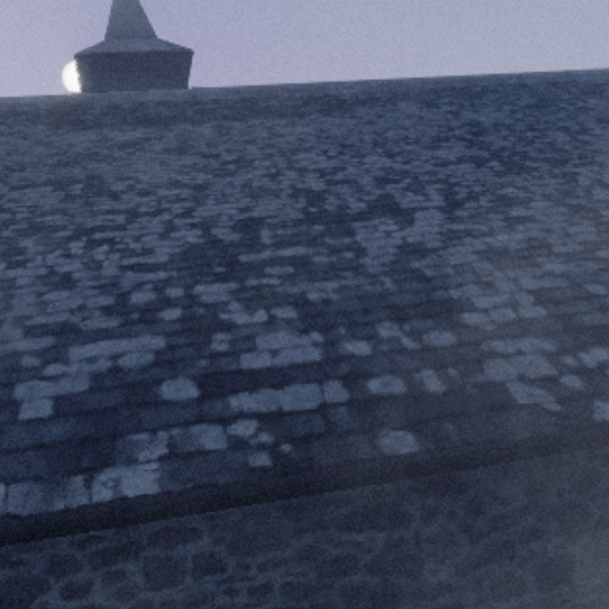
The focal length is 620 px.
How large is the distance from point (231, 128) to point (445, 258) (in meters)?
5.13

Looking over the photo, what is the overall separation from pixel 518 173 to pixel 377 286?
408 cm

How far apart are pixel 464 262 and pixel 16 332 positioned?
5.10m

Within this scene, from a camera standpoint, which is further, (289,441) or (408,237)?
(408,237)

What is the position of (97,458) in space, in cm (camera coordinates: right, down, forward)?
(-167, 123, 488)

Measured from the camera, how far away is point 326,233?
26.2 feet

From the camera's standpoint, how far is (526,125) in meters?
11.6

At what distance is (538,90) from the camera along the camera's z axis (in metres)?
13.4

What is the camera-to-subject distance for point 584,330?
6.78 m

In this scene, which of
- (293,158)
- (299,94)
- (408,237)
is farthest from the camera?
(299,94)

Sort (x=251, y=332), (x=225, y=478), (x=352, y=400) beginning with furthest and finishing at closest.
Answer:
(x=251, y=332) > (x=352, y=400) > (x=225, y=478)

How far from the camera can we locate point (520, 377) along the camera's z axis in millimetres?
6133

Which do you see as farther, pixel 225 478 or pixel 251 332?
pixel 251 332

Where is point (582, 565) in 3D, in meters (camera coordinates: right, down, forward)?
(2.35, 2.22, 5.73)

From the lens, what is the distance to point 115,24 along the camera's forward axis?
23.6 m

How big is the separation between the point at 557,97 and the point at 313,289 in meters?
8.83

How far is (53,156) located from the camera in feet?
31.5

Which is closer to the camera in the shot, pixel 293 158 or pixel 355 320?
pixel 355 320

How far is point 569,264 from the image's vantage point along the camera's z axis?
7.76 m

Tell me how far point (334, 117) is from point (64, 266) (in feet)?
21.1

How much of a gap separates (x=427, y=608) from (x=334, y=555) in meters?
0.90

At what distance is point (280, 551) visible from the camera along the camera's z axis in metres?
5.05

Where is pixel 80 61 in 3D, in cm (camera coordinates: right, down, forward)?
(-837, -908, 2195)
